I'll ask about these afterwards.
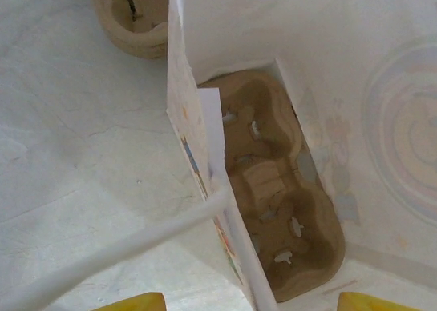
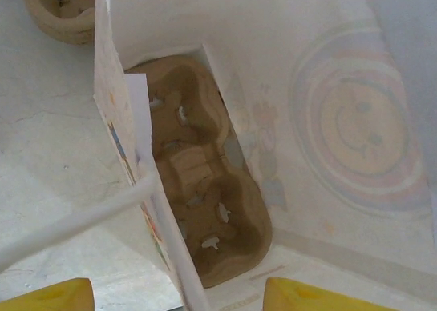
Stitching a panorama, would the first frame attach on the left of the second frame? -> Yes.
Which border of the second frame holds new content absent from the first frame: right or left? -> Right.
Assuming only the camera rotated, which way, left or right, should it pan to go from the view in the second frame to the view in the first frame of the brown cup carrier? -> Left.
